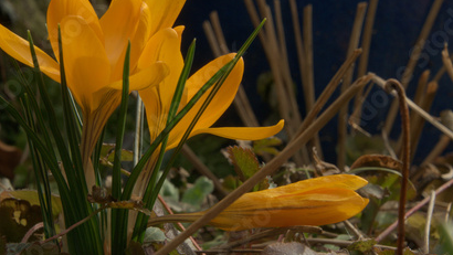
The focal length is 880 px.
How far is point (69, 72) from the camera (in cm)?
29.7
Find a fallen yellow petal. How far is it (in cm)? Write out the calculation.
Pixel: (290, 205)
Opposite edges: (153, 221), (367, 199)
Size in pixels = sqrt((367 - 153)**2 + (221 - 199)**2) = 215 px
Real size ~ 7.4 cm
Depth = focal length * real size / size in pixels = 880 * 7.4 / 215 = 30.3 cm
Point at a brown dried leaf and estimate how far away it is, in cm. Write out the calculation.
Pixel: (378, 162)
Opposite edges: (355, 160), (401, 163)
Size in pixels = sqrt((401 - 355)**2 + (163 - 160)**2) = 46 px
Real size ~ 2.1 cm
Depth = focal length * real size / size in pixels = 880 * 2.1 / 46 = 40.2 cm
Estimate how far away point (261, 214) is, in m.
0.304
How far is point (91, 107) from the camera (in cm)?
30.5
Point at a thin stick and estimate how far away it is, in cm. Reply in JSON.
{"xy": [404, 170], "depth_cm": 29.3}
